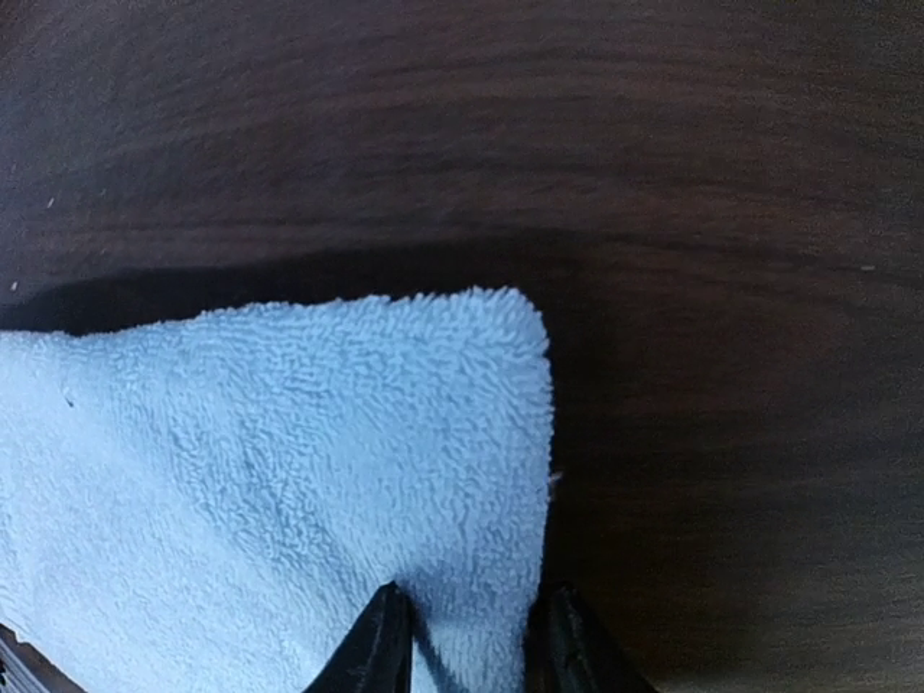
Query: Looking at the image, how far left or right of the fingertips is the towel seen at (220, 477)?
Result: 2.4 inches left
Query: Compute the distance along the gripper's forward axis from the finger tips to the towel.
Result: around 0.7 inches
Query: wrist view, fingers at the towel, up or down?
Result: up
